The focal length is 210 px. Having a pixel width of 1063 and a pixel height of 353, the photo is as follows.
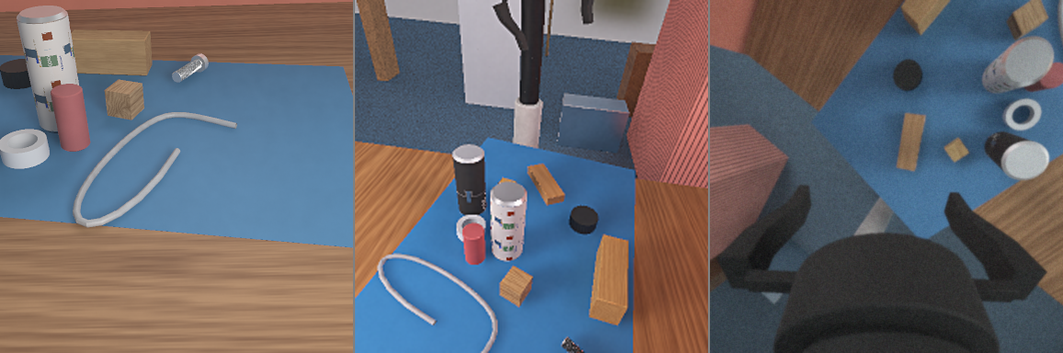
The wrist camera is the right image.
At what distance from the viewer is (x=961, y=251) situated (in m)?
1.187

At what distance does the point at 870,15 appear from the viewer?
1.311 feet

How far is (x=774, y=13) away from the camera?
43.7 cm

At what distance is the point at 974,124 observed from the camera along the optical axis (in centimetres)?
41.5

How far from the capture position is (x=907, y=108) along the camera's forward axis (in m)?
0.433

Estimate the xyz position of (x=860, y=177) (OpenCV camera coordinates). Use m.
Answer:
(-0.152, 0.007, 1.200)

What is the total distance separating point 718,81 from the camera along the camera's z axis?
4.044 ft

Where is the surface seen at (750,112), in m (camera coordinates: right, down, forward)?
(-0.843, -0.395, 1.245)

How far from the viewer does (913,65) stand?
1.266 feet

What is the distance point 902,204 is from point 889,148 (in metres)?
0.134

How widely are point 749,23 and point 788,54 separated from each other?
127mm

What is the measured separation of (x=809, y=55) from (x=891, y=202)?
1.223ft

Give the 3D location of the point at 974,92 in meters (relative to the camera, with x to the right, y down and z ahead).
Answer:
(0.158, -0.153, 0.399)

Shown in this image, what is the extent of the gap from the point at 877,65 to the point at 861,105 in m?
0.083

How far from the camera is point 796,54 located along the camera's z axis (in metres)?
0.452

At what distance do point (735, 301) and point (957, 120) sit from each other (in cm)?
248.0

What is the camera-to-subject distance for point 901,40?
0.400 metres
